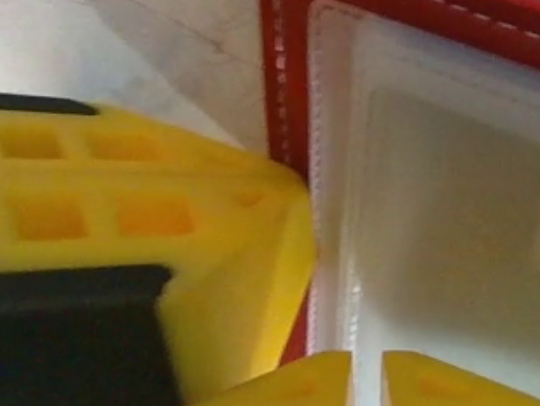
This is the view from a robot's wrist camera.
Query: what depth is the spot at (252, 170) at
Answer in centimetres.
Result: 10.4 cm
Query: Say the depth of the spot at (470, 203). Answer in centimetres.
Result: 7.9 cm
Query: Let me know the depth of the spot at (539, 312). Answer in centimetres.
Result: 7.9 cm
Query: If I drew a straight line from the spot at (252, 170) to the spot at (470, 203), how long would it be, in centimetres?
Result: 3.6 cm
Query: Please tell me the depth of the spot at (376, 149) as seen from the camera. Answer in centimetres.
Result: 8.6 cm
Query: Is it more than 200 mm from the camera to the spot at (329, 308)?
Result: No
